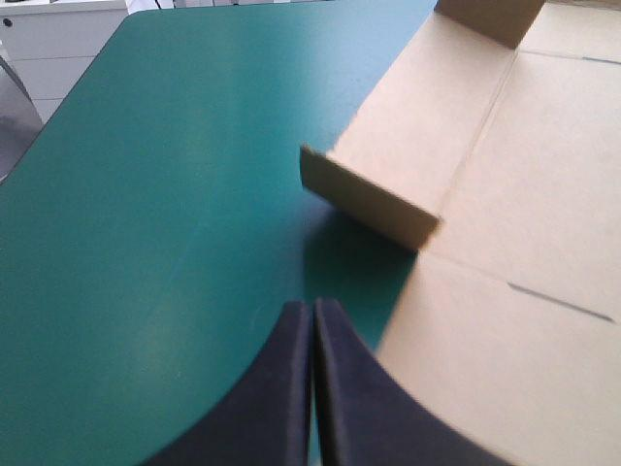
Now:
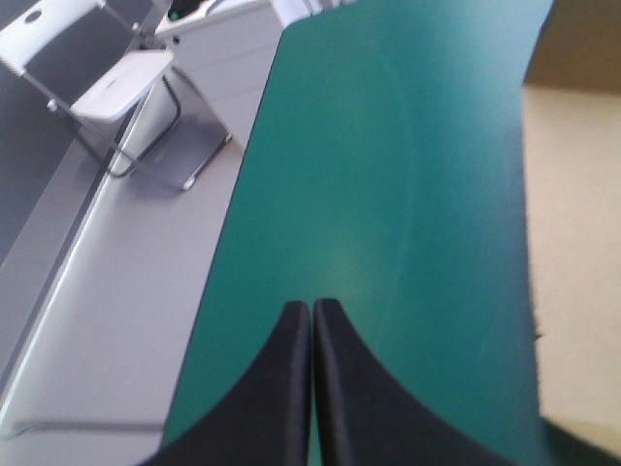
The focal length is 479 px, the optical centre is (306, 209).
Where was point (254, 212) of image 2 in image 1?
[44, 176]
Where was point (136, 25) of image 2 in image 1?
out of view
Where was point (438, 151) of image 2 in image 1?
[253, 147]
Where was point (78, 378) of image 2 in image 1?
out of view
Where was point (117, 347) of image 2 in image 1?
out of view
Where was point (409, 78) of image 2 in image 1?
[241, 84]
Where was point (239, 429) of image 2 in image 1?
on the gripper
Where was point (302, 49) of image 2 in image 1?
[141, 40]
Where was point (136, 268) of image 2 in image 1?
out of view
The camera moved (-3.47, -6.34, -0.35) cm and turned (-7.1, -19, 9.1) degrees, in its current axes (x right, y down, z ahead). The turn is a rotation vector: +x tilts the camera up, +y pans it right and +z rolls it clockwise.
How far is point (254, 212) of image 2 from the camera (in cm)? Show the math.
Same point in image 1: (44, 176)
Lens distortion: small
Without the rotation = (44, 176) rotated by (7.1, 19, -9.1) degrees = (216, 148)
Shift in y = 148 - 212 = -64 px
Pixels from centre = 148 - 209 = -61 px
Depth = (focal length · move down - pixels from centre · move ahead) / shift = (479 · (-6.34) - (-61) · (-0.35)) / (-64) = (-3036.86 - 21.35) / (-64) = -3058.21 / (-64) = 47.8 cm
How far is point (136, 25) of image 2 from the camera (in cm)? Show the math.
Same point in image 1: out of view, so can't triangulate
Estimated depth ≈ 218.0 cm
